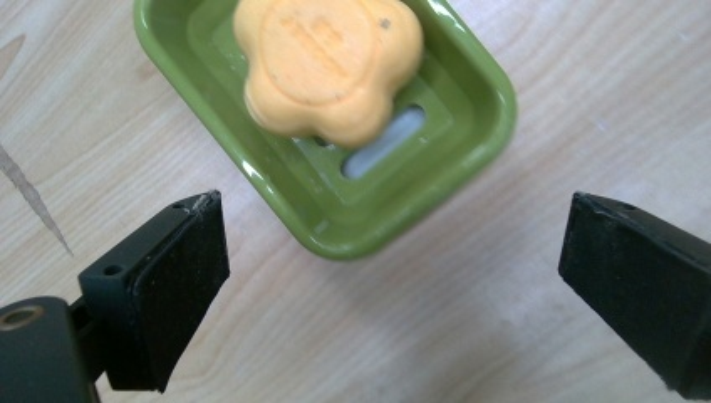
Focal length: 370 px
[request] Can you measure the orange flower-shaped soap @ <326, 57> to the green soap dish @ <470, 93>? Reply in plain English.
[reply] Around 5.6 centimeters.
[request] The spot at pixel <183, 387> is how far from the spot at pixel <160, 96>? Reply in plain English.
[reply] I get 14.9 centimeters.
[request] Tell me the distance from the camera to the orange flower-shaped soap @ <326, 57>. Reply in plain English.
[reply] About 11.1 centimeters from the camera.
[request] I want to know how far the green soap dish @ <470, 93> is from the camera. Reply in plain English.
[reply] I'd say 13.3 centimeters.
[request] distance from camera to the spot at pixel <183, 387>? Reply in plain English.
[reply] Its depth is about 19.1 centimeters.
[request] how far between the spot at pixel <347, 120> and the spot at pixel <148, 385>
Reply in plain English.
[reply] I get 8.4 centimeters.
